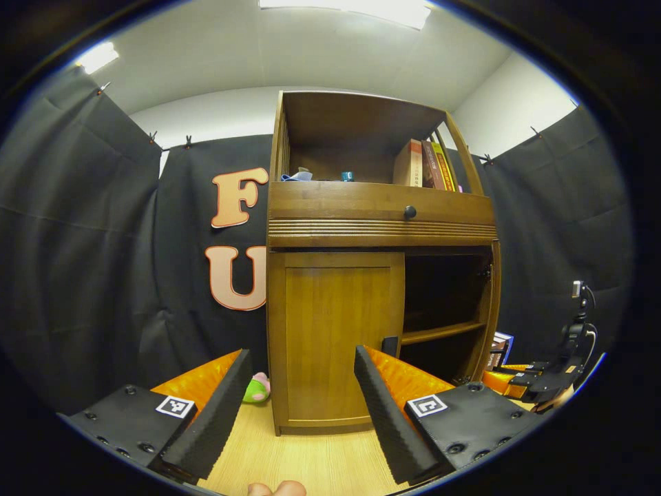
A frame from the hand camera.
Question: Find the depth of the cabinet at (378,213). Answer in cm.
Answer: 43.2 centimetres

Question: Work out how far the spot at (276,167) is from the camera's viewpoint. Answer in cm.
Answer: 47.3 centimetres

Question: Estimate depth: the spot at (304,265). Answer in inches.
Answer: 16.2 inches

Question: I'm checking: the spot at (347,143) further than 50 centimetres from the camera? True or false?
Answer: True

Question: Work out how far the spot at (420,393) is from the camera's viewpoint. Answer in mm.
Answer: 80 millimetres

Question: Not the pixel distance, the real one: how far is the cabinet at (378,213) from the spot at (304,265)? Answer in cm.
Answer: 18.7 centimetres

